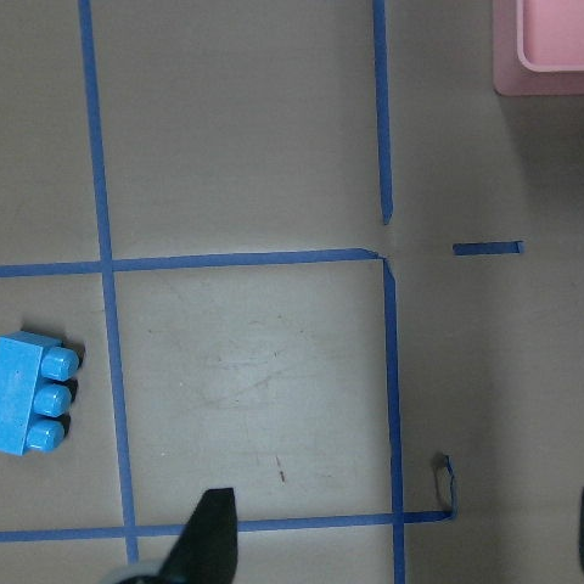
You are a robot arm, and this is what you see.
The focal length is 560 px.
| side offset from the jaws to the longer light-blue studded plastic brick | Left by 0.295 m |
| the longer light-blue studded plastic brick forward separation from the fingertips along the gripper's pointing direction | 0.299 m |
